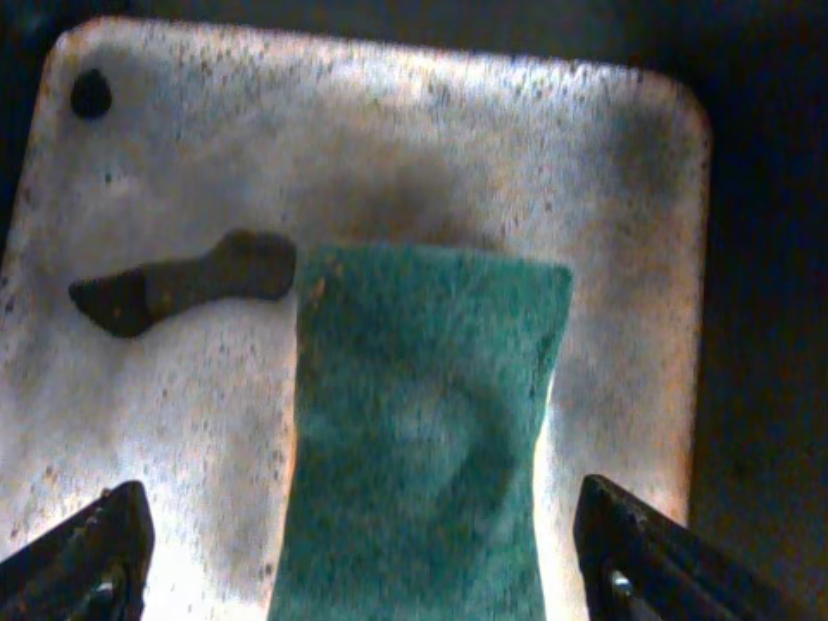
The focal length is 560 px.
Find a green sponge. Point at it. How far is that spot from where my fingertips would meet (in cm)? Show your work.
Where the fingertips would meet: at (361, 510), depth ~ 9.5 cm
Green sponge: at (432, 321), depth ~ 10.9 cm
Ahead = object depth - fingertip depth = 10.9 - 9.5 = 1.4 cm
Right of the fingertips ~ 1.4 cm
Down from the fingertips ~ -3.2 cm
Straight-line distance = sqrt(ahead**2 + right**2 + down**2) = sqrt(1.4**2 + 1.4**2 + (-3.2)**2) = 3.8 cm
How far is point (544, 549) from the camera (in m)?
0.13
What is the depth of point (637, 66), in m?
0.14
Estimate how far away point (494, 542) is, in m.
0.11
